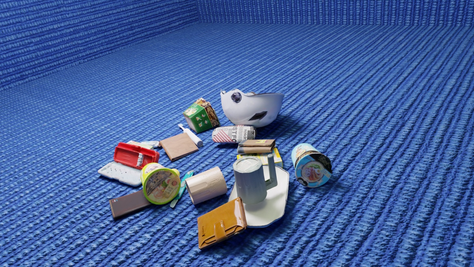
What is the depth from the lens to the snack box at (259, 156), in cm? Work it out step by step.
Edges: (236, 155), (282, 161)
Real span parallel to the image plane ≈ 15.2 cm
Span in pixels = √((282 − 236)² + (161 − 155)²) = 46 px
Focal length ≈ 340 px
Distance from the camera = focal length × real span ÷ span in pixels = 340 × 15.2 ÷ 46 = 112.3 cm
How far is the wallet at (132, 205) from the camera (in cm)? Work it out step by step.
Edges: (111, 209), (144, 196)
Real span parallel to the image plane ≈ 11.0 cm
Span in pixels = √((144 − 111)² + (209 − 196)²) = 35 px
Distance from the camera = focal length × real span ÷ span in pixels = 340 × 11.0 ÷ 35 = 106.9 cm
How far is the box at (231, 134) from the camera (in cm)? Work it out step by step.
Edges: (211, 134), (255, 134)
Real span parallel to the image plane ≈ 16.5 cm
Span in pixels = 255 − 211 = 44 px
Distance from the camera = focal length × real span ÷ span in pixels = 340 × 16.5 ÷ 44 = 127.5 cm
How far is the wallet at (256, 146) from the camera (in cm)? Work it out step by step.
Edges: (237, 147), (274, 145)
Real span parallel to the image plane ≈ 12.6 cm
Span in pixels = √((274 − 237)² + (147 − 145)²) = 37 px
Distance from the camera = focal length × real span ÷ span in pixels = 340 × 12.6 ÷ 37 = 115.8 cm
